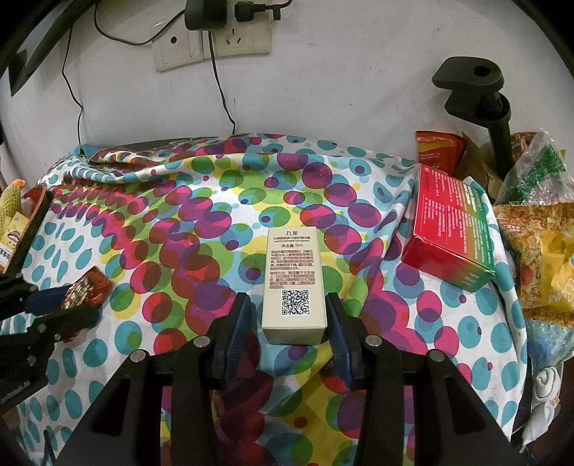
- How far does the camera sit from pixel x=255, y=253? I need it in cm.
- 15cm.
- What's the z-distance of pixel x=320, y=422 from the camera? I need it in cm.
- 8cm.
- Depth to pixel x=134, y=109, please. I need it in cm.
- 26cm.
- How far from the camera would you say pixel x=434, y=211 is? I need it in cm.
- 14cm.
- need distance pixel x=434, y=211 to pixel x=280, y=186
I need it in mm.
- 137mm.
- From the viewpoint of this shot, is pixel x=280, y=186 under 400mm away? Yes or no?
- Yes.
